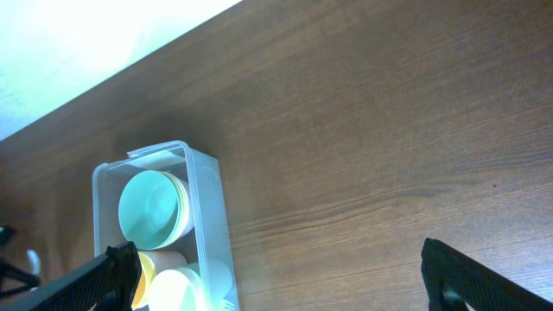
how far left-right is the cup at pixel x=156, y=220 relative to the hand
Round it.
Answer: That's 20 cm to the left.
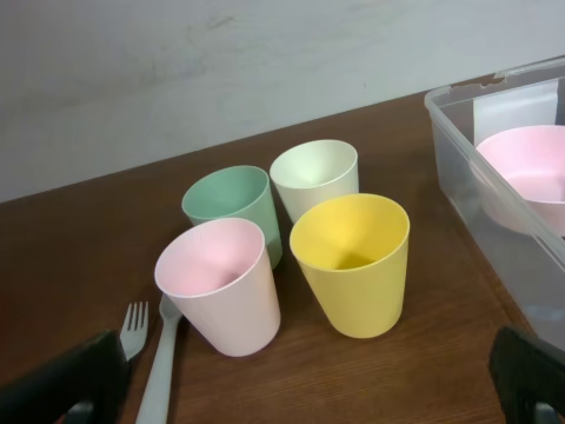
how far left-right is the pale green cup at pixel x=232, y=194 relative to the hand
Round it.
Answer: That's 8 cm to the left.
